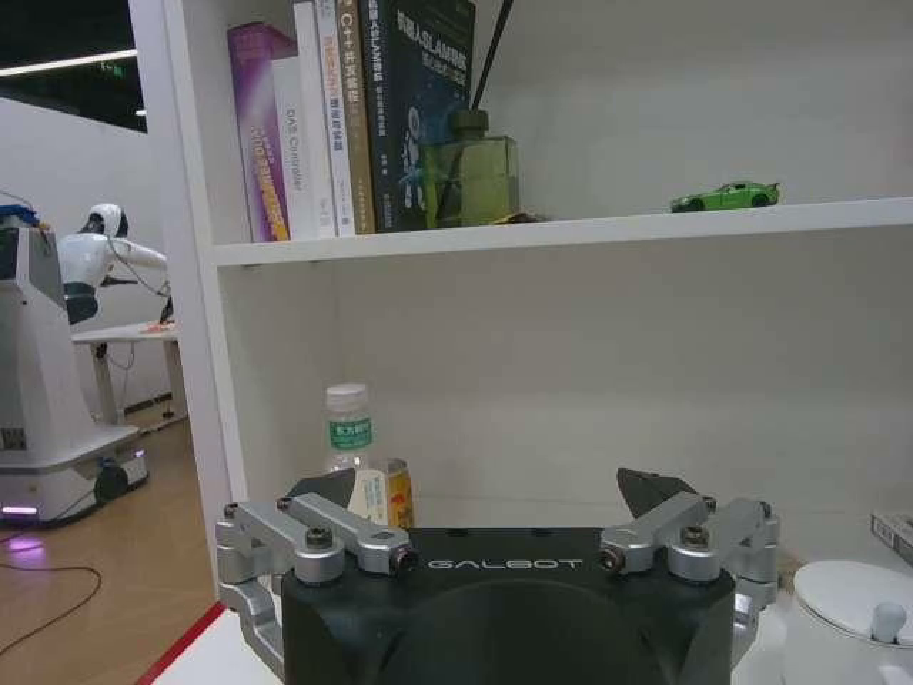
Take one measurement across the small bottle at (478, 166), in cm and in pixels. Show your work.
Physical size ≈ 9.5 cm
Edge pixels: (423, 171), (517, 164)
Size in the image = sqrt((517 - 423)^2 + (171 - 164)^2) = 94 px
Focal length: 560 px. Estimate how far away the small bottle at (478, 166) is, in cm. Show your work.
Distance = focal length * physical size / size in the image = 560 * 9.5 / 94 = 56.6 cm
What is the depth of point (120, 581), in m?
2.00
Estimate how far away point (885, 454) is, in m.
0.63
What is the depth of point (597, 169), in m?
0.65
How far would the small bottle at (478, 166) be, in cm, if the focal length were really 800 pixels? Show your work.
Distance = focal length * physical size / size in the image = 800 * 9.5 / 94 = 80.9 cm
